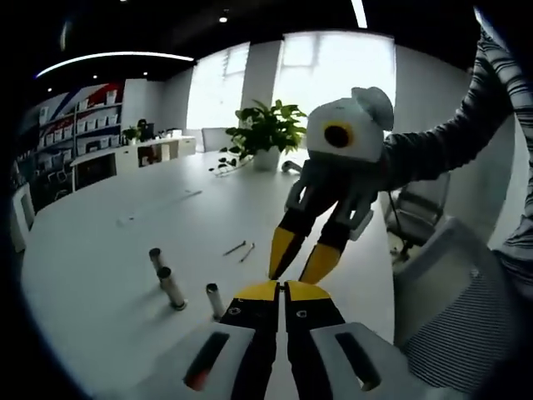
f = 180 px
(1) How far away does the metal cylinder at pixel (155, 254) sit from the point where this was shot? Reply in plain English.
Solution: I'd say 185 mm.
